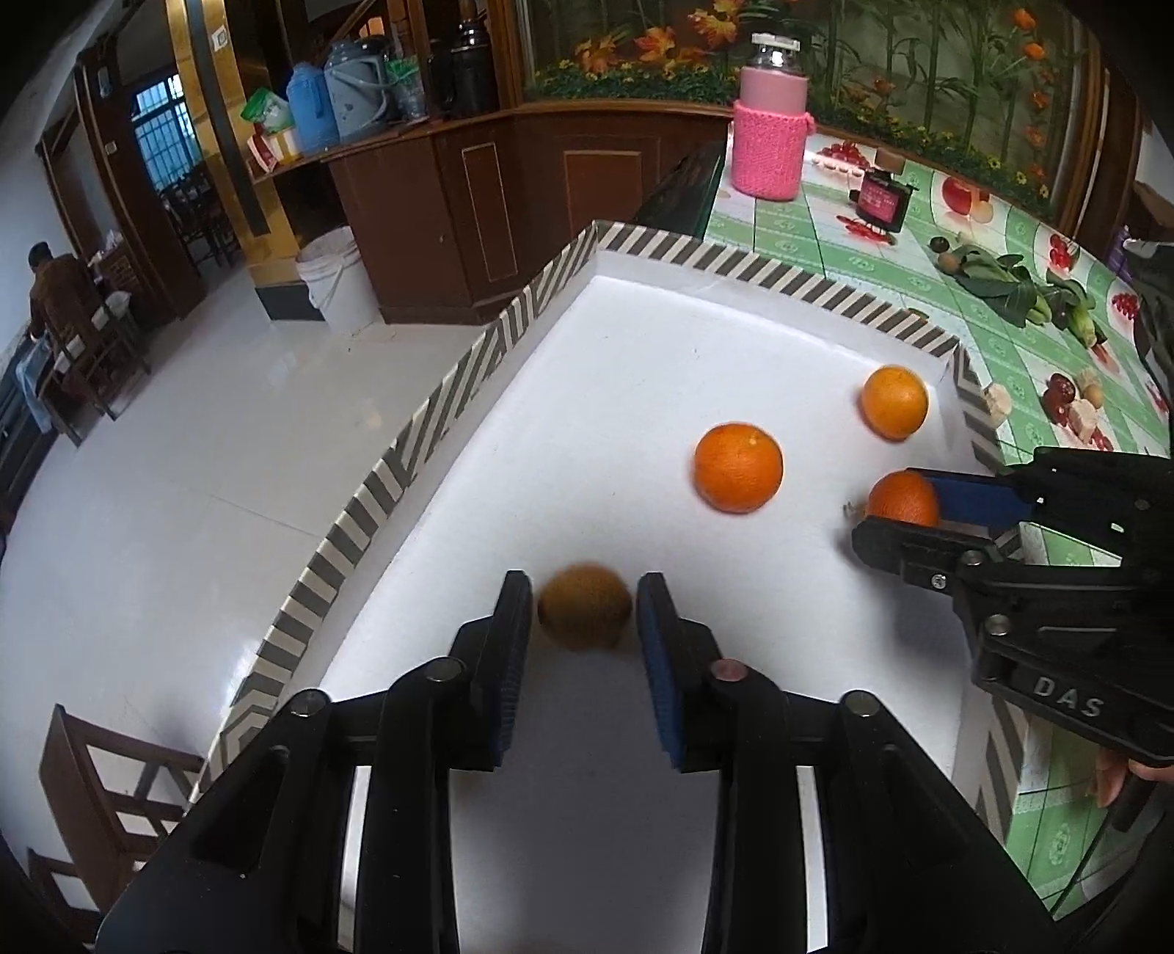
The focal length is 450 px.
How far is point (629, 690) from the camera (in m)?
0.125
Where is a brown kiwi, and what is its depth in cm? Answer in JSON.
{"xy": [585, 607], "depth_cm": 11.0}
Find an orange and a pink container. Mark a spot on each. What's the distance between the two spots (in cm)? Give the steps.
Orange: pixel (735, 459), depth ≈ 14.4 cm
Pink container: pixel (768, 140), depth ≈ 31.9 cm
Difference in the image plane ≈ 34.6 cm
Depth difference = 31.9 − 14.4 = 17.5 cm
Distance = √(difference in the image plane² + depth difference²) = √(34.6² + 17.5²) = 38.8 cm
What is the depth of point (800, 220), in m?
0.345
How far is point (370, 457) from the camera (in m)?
1.174
